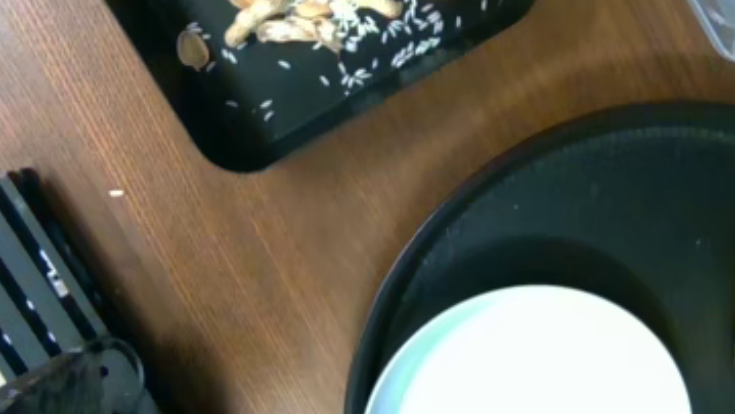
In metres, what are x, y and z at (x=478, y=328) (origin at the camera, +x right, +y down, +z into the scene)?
(0.063, 0.068, 0.377)

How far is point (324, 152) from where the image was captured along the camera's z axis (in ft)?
1.195

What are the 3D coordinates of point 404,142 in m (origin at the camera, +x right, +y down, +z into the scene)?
(0.021, -0.036, 0.362)

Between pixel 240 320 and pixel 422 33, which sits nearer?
pixel 422 33

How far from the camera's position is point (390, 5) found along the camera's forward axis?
1.129ft

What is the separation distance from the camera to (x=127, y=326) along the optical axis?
1.262 ft

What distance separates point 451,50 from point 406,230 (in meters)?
0.102

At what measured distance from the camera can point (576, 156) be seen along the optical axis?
1.181 feet

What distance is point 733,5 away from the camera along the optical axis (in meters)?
0.337

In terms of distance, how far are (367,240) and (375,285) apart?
0.026 m

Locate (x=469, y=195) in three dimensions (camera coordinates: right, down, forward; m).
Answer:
(0.056, -0.006, 0.361)

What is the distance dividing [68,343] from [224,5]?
0.637 feet

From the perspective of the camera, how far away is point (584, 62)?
1.157ft

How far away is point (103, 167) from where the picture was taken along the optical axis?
0.368m

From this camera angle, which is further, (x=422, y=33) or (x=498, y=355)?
(x=498, y=355)

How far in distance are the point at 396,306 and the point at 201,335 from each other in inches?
4.27

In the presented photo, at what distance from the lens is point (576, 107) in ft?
1.172

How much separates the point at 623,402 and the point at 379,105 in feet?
0.721

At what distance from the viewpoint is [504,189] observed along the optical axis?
0.365 metres

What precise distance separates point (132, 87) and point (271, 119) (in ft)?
0.244
